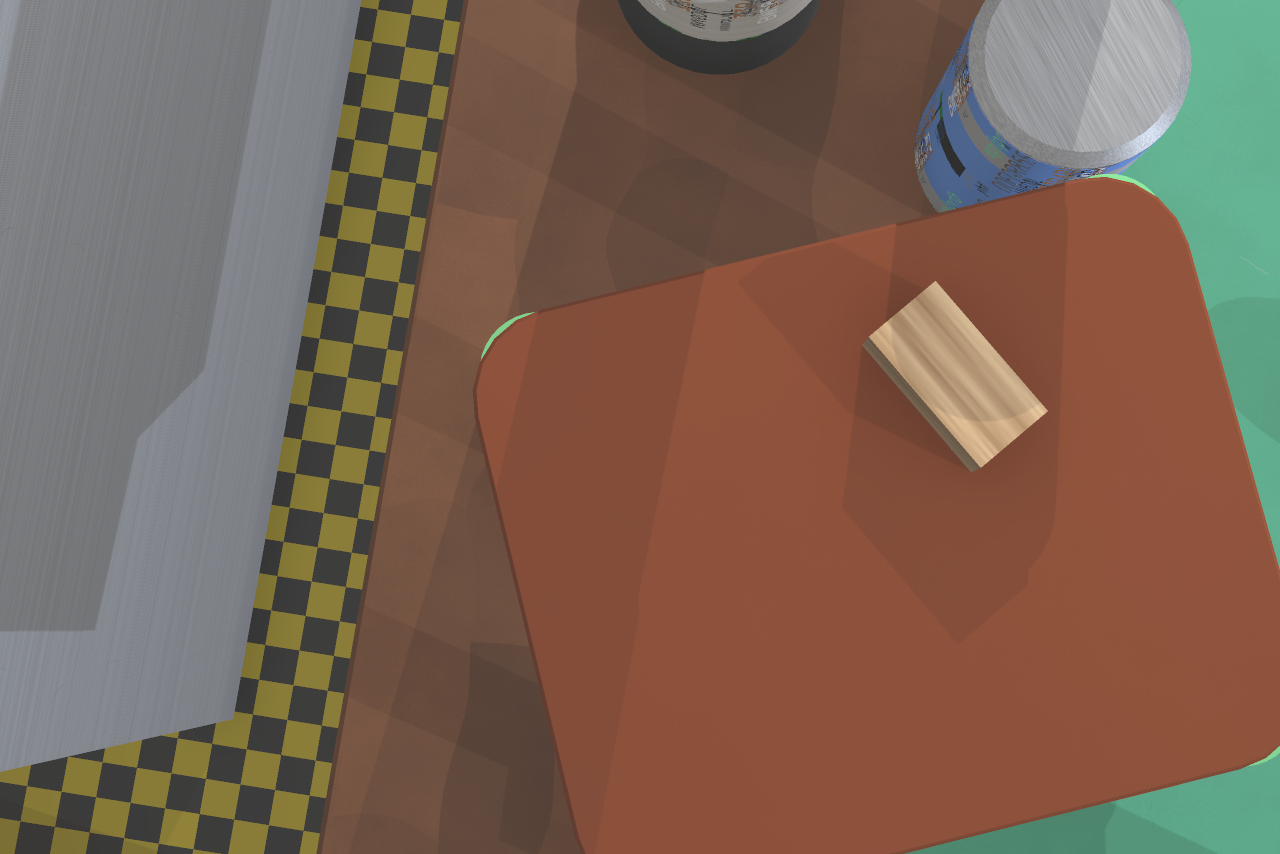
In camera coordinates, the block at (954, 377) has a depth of 46.3 centimetres.
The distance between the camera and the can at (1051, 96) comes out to 57.1 centimetres.
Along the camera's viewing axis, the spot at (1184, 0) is 69.9 centimetres out.
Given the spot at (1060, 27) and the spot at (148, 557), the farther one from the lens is the spot at (148, 557).
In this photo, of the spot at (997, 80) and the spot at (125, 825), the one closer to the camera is the spot at (997, 80).
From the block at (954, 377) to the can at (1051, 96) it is 14.5 centimetres.
